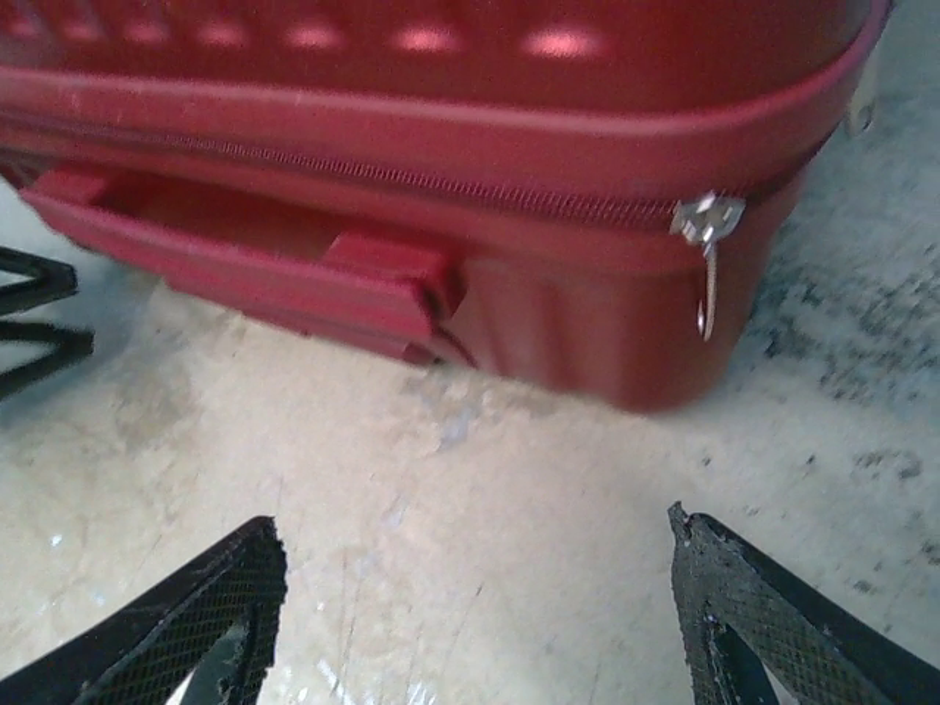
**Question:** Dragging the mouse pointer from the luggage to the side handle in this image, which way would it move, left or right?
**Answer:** Left

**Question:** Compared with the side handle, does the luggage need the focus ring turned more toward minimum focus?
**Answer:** Yes

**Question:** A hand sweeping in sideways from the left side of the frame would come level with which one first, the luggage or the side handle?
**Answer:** The side handle

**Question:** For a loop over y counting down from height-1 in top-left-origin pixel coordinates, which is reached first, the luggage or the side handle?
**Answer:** The side handle

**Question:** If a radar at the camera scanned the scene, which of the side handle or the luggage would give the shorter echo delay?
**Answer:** The luggage

